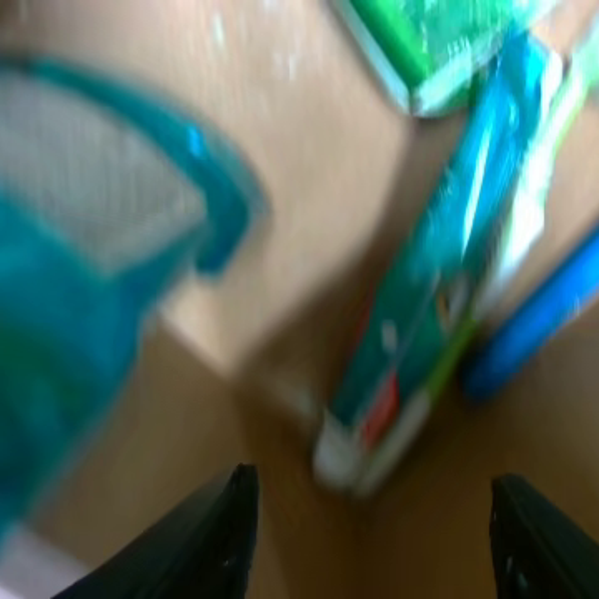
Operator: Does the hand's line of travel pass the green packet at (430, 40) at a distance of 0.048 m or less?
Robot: no
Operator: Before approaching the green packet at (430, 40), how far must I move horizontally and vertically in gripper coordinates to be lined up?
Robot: 1.4 cm right and 7.1 cm up
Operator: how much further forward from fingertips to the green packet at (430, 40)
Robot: 6.8 cm
